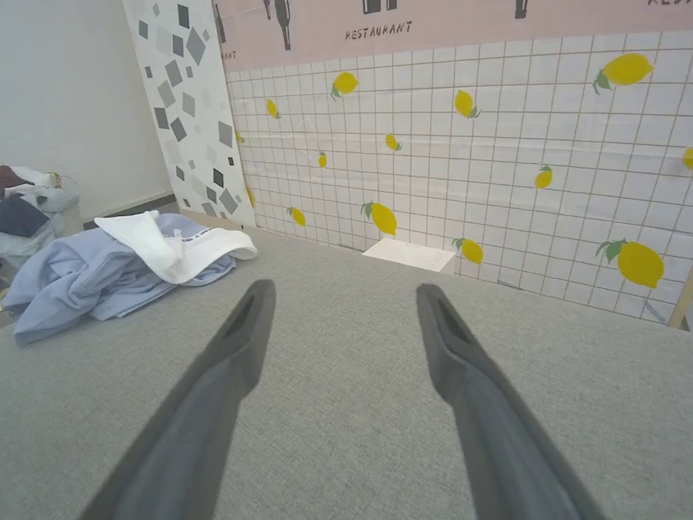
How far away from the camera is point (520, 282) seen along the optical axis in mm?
868

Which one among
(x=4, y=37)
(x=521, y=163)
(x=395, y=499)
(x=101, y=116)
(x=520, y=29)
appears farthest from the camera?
(x=101, y=116)

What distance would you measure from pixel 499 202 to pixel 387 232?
1.037 ft

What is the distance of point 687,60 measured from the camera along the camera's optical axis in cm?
56.0

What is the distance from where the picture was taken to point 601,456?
8.28 inches

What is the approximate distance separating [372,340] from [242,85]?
3.508 ft

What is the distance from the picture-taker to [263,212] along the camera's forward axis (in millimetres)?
1314

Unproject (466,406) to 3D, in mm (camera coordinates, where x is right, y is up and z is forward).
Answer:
(25, -30, 74)

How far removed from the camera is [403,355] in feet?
0.97

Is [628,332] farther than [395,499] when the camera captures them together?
Yes

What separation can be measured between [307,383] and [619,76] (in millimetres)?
737

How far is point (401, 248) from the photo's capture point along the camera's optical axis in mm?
986

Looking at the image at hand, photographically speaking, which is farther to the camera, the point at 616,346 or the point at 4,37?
the point at 4,37

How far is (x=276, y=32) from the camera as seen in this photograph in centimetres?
95.3

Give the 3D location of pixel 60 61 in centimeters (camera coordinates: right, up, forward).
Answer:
(-125.3, 87.1, 146.4)

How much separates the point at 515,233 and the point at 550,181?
0.14m

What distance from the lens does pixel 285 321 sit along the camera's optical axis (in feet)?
1.14

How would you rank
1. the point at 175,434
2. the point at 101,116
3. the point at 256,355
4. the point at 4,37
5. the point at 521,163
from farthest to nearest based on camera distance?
the point at 101,116 → the point at 4,37 → the point at 521,163 → the point at 256,355 → the point at 175,434

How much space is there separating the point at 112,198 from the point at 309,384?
6.483ft

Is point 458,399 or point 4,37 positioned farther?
point 4,37

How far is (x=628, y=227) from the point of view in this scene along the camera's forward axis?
701 mm

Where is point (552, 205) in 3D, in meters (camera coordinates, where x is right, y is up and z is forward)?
(0.437, 0.115, 0.763)

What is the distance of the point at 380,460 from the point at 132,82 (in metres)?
2.09
